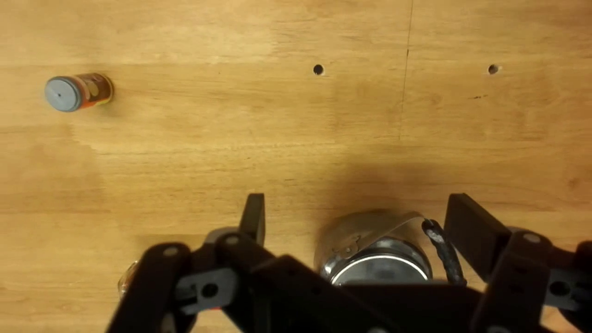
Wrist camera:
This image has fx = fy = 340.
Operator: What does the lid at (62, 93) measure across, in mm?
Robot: 29 millimeters
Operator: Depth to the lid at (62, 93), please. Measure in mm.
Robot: 274 millimeters
